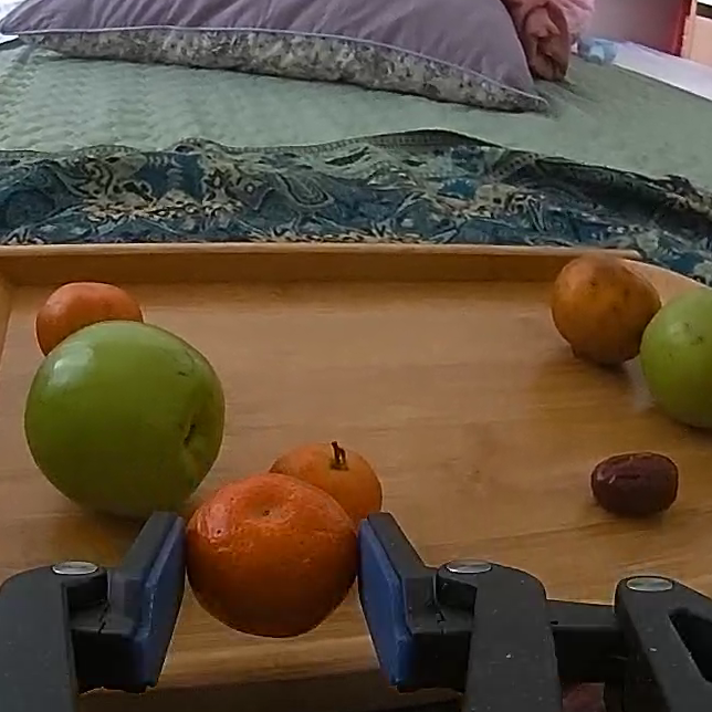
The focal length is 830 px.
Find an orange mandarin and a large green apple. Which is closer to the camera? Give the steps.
Orange mandarin: pixel (271, 555), depth ≈ 13.7 cm
Large green apple: pixel (124, 415), depth ≈ 21.7 cm
Depths: 13.7 < 21.7
Closer to the camera: orange mandarin
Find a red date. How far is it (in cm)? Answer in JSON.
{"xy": [632, 483], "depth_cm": 25.0}
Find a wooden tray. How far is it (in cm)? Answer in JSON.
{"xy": [459, 365], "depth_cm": 33.8}
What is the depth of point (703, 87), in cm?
124.7
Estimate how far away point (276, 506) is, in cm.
14.4
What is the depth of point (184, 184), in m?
0.516
